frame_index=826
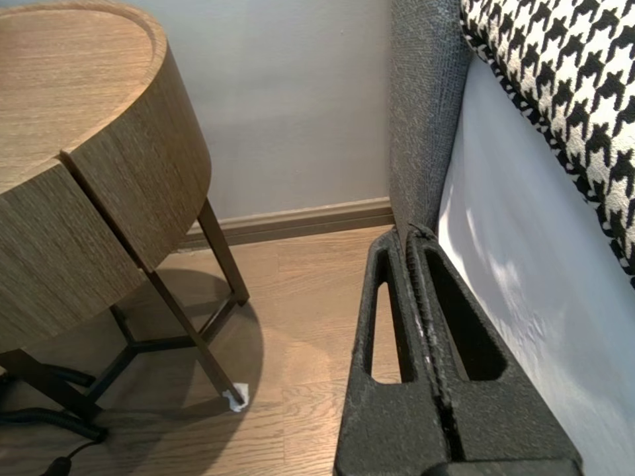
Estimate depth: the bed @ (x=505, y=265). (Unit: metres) 0.356 m.
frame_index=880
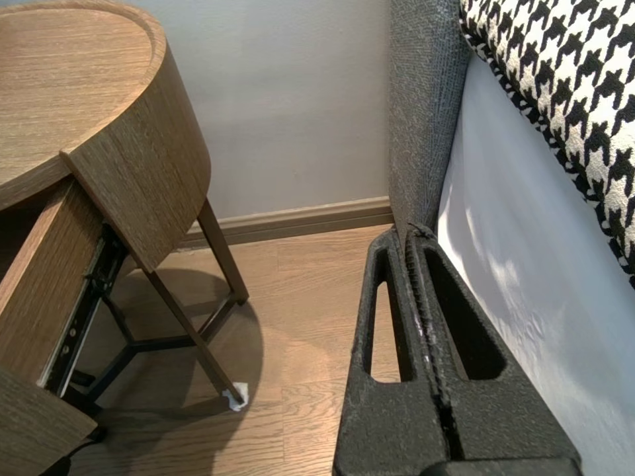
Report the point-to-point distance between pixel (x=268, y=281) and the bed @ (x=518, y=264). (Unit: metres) 0.739 m.
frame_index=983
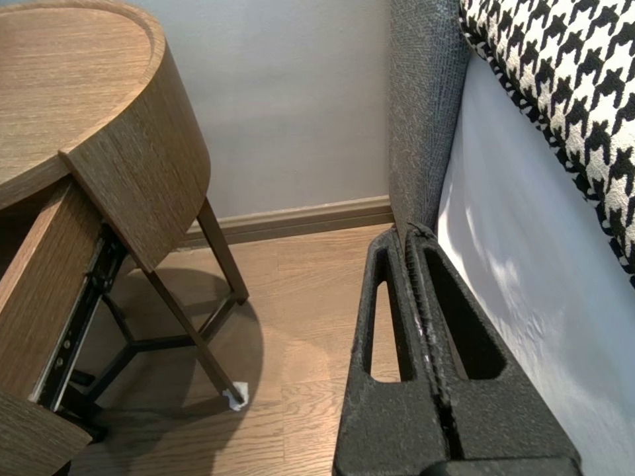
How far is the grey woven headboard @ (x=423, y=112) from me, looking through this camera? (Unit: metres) 0.469 m.
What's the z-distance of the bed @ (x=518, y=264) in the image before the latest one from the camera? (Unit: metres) 0.328 m.
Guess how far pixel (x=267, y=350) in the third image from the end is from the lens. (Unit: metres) 0.886 m.
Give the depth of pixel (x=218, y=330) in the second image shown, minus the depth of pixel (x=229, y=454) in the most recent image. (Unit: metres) 0.174 m.
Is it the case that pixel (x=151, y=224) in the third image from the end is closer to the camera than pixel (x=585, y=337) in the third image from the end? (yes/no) No.
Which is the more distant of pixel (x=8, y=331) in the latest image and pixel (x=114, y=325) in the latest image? Pixel (x=114, y=325) in the latest image.
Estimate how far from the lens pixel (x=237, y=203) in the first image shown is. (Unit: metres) 0.965 m.
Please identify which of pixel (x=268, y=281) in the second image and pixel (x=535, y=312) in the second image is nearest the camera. Pixel (x=535, y=312) in the second image.
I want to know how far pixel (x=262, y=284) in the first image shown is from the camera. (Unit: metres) 1.002 m.
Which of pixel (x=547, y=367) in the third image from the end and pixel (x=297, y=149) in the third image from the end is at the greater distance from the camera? Pixel (x=297, y=149) in the third image from the end.
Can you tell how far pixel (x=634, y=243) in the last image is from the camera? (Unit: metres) 0.185 m.
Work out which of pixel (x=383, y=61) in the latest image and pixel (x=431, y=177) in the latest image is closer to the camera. Pixel (x=431, y=177) in the latest image.
